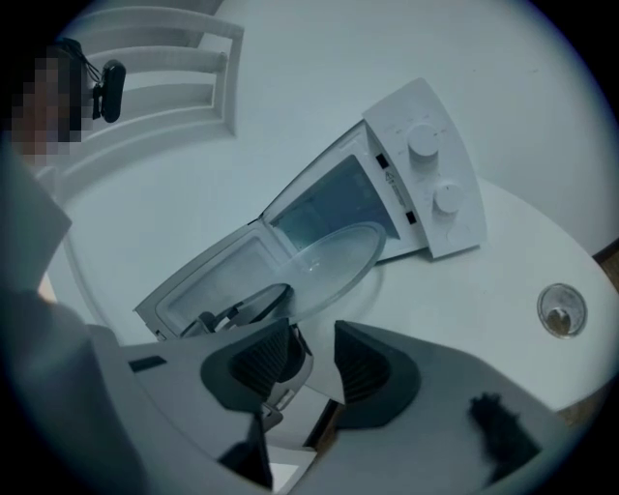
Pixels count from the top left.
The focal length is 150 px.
Input: Need the closer of the surface at (213, 171) and the microwave at pixel (429, 178) to the camera.
Output: the microwave at pixel (429, 178)
Input: Depth-wise, the surface at (342, 214) or the surface at (418, 157): which comes first?
Output: the surface at (418, 157)
Input: Quick one: how much further out is the surface at (232, 212) than the surface at (224, 266) in m?
Output: 0.302 meters
Input: Is the surface at (428, 139) less than 0.08 meters out from the lens?
Output: no
Input: camera to the surface at (203, 243) distance pls
Give it in m.
Output: 0.488 meters
Input: how far is the surface at (418, 157) from the surface at (213, 171) in real life
Give it in m.
Output: 0.789 meters
